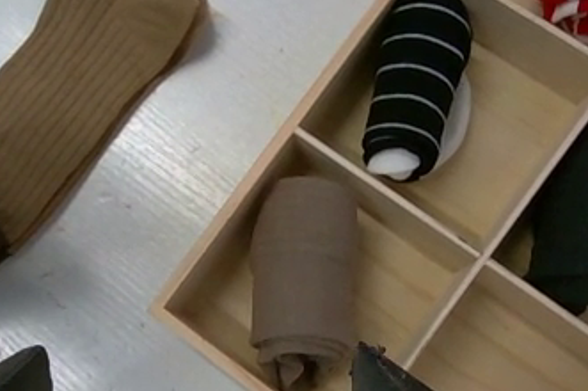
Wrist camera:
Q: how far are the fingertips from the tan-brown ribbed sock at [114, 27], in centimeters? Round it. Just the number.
30

